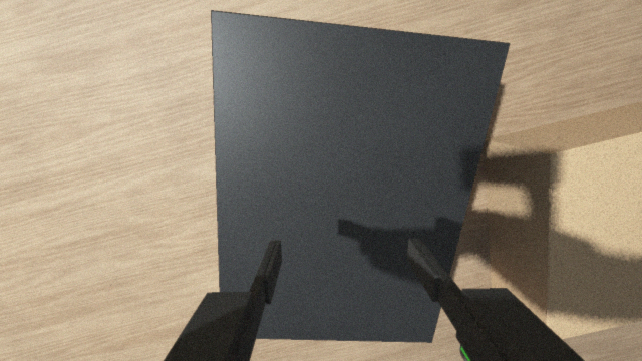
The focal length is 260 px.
**Question:** checking depth order, the spot at pixel (575, 167) or the spot at pixel (550, 95) nearer the camera?
**Answer:** the spot at pixel (575, 167)

**Question:** From the spot at pixel (93, 157), how far is the box at (344, 166)?
**Answer:** 23.8 cm

**Question:** Which has the larger depth value, the box at (344, 166) or the spot at pixel (93, 157)?
**Answer:** the spot at pixel (93, 157)

**Question:** What distance separates the spot at pixel (387, 336) from the camera?
**Answer:** 21.0 cm

**Question:** What's the distance from my viewpoint to the spot at pixel (13, 307)?
**Answer:** 28.4 cm

